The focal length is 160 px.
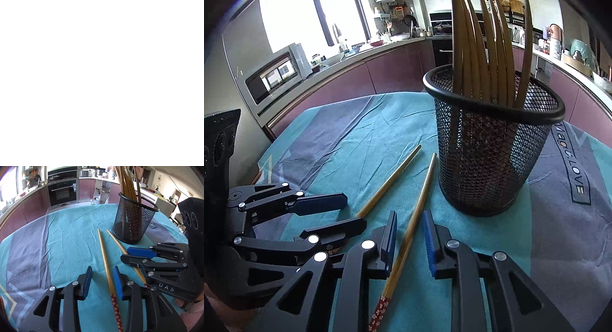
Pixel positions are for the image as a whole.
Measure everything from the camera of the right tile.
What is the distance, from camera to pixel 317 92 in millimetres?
556

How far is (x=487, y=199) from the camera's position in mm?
100

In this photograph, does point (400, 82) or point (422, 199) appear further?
point (400, 82)

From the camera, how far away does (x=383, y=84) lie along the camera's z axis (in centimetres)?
101.5

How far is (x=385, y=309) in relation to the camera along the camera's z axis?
0.267ft

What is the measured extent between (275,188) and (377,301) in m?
0.138

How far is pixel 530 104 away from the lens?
7.7 cm

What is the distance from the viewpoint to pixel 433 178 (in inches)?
5.82

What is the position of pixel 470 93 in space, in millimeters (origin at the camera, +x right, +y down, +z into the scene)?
(43, -58, 93)

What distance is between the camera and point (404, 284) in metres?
0.094

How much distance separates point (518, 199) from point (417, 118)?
169 mm

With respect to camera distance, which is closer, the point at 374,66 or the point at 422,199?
the point at 422,199

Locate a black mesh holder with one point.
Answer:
(489, 158)

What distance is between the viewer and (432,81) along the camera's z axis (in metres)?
0.072

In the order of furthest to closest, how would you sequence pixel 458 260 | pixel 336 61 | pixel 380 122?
pixel 336 61, pixel 380 122, pixel 458 260

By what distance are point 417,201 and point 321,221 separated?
4.01 inches

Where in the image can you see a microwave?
(275,76)

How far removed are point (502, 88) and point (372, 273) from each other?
14.1 cm

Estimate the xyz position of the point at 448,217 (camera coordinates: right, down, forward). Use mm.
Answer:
(32, 33, 121)
